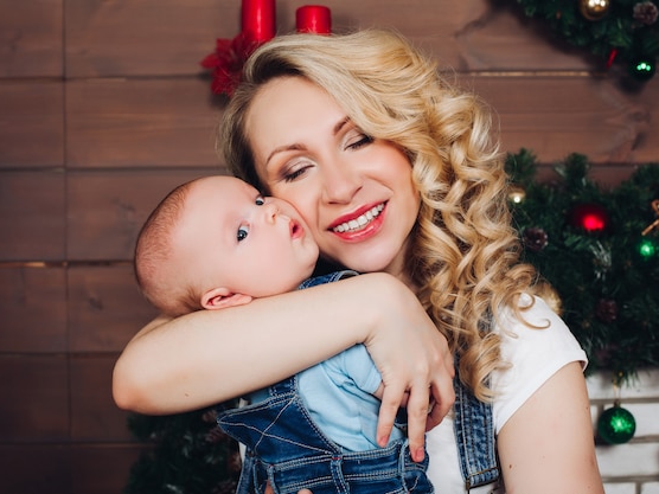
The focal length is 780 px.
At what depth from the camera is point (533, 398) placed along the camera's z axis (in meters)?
1.33

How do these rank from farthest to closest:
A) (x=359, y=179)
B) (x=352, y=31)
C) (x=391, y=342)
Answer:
(x=352, y=31), (x=359, y=179), (x=391, y=342)

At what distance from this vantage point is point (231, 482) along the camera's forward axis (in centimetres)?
206

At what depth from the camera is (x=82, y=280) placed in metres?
2.50

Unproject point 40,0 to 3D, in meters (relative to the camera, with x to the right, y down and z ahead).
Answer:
(-0.89, -0.76, 2.41)

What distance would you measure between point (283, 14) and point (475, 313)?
1315 millimetres

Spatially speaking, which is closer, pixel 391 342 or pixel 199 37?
pixel 391 342

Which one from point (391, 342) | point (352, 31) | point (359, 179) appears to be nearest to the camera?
point (391, 342)

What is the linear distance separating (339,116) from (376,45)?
20cm

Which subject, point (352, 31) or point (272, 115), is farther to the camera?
point (352, 31)

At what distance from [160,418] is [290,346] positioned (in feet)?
3.63

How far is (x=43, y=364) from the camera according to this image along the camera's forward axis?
253cm

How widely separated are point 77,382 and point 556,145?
169 cm

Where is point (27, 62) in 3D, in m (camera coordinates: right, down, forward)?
(-0.94, -0.57, 2.44)

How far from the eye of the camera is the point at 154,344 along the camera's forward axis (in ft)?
4.14

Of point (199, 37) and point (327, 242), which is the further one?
point (199, 37)

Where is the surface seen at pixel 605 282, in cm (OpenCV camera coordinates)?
(69, 9, 196)

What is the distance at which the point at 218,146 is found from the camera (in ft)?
5.98

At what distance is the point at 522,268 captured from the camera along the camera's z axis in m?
1.51

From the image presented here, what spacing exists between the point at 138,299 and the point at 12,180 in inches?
21.4

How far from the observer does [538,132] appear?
7.85 feet

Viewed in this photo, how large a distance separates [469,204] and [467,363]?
1.24 ft

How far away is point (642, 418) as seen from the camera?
7.38ft
